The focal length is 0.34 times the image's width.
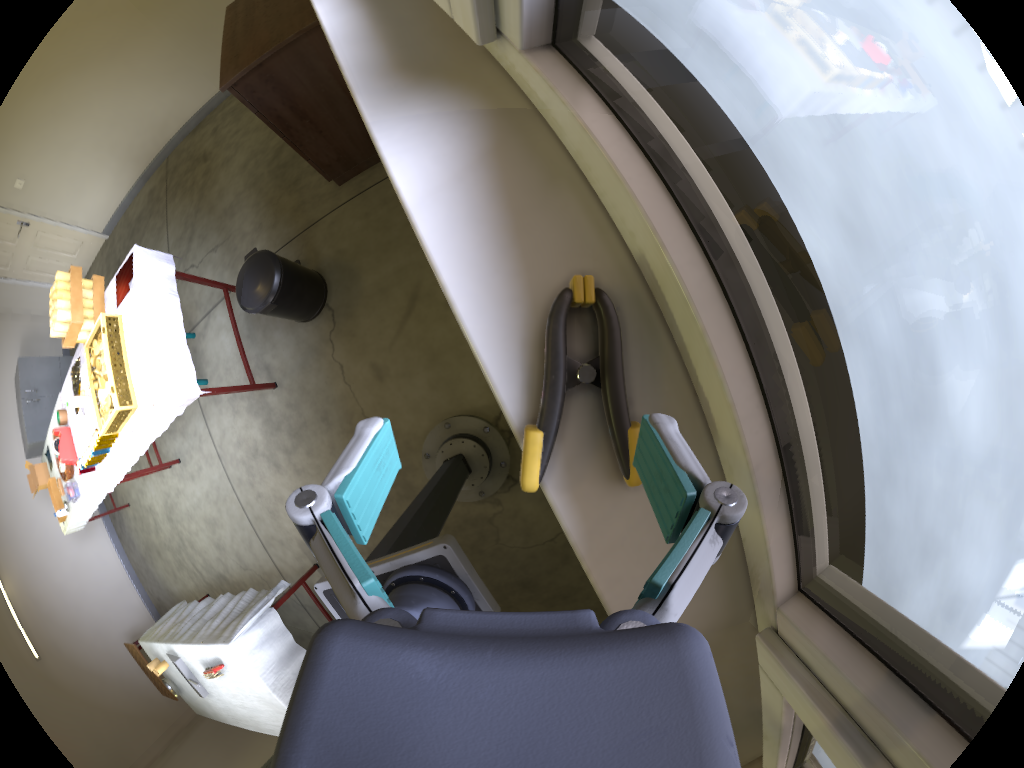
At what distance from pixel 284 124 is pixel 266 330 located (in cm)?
96.8

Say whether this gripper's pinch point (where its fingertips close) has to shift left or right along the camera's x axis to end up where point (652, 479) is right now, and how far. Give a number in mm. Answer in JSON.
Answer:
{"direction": "right", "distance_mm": 48}

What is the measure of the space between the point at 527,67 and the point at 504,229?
0.149 m

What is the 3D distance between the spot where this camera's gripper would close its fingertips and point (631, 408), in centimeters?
15.3

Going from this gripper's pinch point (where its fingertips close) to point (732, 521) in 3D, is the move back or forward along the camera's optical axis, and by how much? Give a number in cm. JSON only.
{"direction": "back", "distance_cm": 5.6}

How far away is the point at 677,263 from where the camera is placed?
0.203 metres

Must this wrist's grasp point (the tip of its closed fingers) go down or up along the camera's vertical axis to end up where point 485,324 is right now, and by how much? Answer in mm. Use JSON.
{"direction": "up", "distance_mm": 67}

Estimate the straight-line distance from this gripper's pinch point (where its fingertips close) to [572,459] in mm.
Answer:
139

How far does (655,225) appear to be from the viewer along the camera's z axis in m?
0.202

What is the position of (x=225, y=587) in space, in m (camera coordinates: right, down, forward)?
(-1.929, 1.370, 1.515)

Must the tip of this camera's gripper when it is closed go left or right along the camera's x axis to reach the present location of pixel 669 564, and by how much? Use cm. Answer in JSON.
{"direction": "right", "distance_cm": 3.5}

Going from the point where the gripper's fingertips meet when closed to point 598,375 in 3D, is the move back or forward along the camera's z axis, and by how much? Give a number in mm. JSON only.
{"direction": "forward", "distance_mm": 114}

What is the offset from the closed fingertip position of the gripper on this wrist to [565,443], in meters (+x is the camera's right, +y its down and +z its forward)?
(0.039, 0.022, 0.126)

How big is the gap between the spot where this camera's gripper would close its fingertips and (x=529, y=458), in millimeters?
108

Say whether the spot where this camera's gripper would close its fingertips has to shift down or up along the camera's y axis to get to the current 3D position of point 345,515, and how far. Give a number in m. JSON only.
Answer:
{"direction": "down", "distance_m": 0.018}

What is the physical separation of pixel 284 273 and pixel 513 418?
124.2 centimetres

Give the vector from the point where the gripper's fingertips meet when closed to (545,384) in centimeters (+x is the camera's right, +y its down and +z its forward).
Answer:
(2.1, -2.2, 10.4)

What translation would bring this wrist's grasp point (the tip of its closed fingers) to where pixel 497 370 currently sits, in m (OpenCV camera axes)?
(-0.012, -0.033, 0.125)

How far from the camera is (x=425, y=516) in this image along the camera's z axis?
744 mm

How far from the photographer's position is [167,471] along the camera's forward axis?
4.873 feet
